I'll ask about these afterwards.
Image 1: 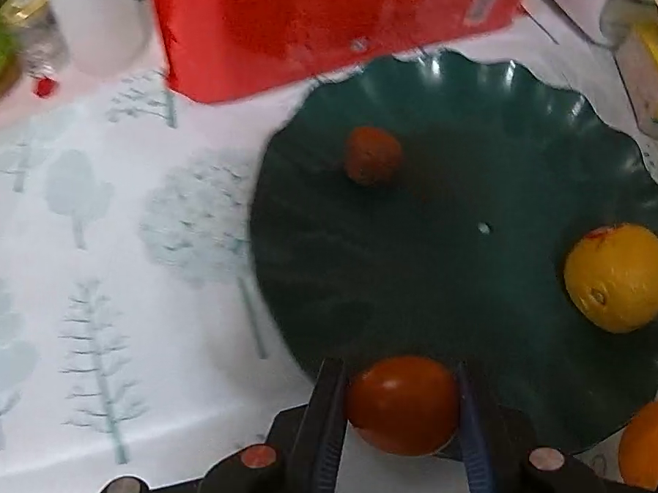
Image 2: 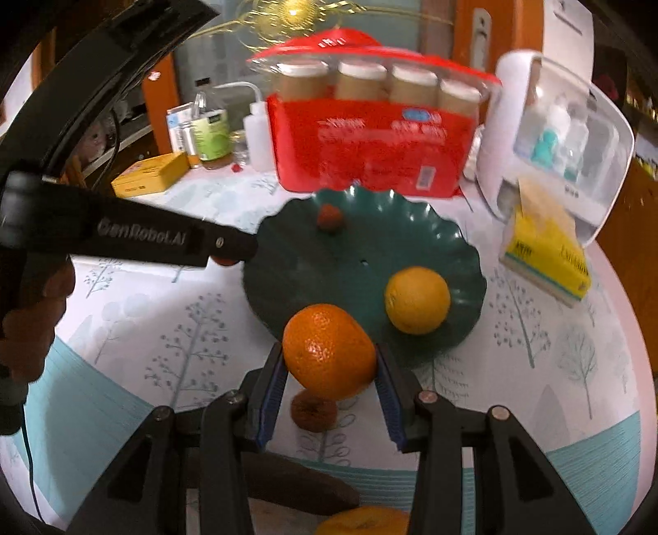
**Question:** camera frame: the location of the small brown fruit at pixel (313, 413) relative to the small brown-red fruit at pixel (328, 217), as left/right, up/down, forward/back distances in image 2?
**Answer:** 0 inches to the left, 6 inches down and 5 inches back

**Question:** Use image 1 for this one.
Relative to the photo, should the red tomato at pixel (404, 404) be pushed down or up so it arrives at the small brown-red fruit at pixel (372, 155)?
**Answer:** up

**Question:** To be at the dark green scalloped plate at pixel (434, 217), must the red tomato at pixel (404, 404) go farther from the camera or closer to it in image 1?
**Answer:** farther

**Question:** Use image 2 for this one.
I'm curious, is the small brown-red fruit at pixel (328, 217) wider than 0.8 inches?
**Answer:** yes

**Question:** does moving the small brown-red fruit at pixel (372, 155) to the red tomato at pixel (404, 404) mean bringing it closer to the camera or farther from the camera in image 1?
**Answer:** closer

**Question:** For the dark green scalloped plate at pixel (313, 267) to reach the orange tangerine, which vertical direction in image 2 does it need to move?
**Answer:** down

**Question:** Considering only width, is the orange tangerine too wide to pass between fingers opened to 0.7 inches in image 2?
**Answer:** yes

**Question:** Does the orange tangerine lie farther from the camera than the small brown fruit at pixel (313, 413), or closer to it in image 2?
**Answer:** closer

